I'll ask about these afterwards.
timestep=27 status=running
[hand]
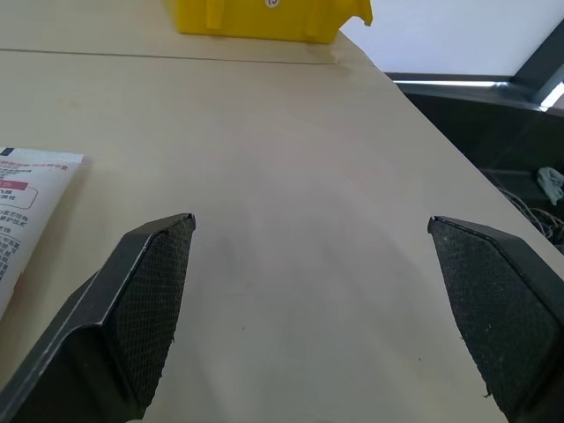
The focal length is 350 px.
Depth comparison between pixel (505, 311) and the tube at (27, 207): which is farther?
The tube at (27, 207).
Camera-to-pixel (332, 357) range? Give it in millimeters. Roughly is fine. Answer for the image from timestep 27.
124 mm.
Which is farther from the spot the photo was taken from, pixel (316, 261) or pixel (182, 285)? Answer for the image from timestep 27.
Pixel (316, 261).
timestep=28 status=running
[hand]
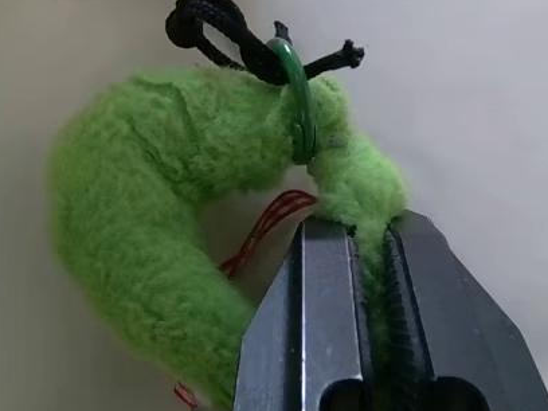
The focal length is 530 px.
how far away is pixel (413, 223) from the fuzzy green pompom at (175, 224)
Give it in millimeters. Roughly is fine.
40 mm.
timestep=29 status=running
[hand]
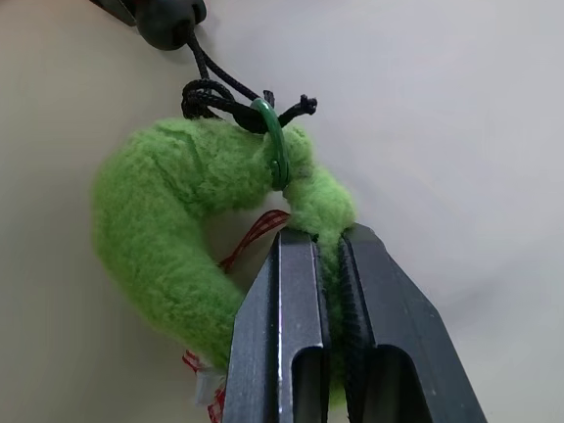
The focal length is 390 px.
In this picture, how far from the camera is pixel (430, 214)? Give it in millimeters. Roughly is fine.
110 mm.
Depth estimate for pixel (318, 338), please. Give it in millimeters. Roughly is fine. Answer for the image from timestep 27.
129 mm.
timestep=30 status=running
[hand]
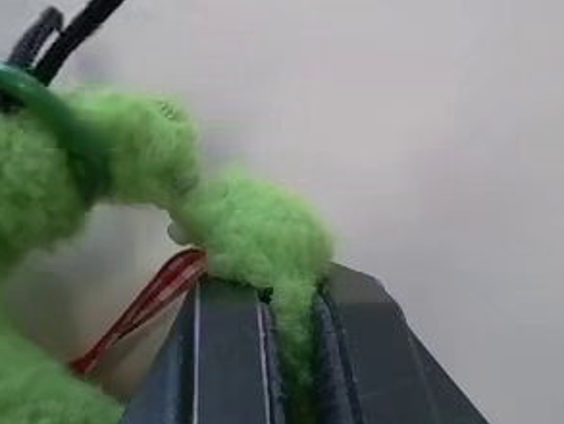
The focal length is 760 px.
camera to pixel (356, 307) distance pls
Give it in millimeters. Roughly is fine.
80 mm.
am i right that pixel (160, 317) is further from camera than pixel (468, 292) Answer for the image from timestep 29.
No.
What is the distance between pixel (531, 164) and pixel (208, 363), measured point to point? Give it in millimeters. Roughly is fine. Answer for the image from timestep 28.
76 mm.
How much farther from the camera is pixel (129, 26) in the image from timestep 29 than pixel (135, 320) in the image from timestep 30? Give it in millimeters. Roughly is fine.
21 mm.
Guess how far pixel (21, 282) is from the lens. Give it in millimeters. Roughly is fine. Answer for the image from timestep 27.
116 mm.
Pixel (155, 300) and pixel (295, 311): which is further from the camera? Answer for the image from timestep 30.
Pixel (155, 300).
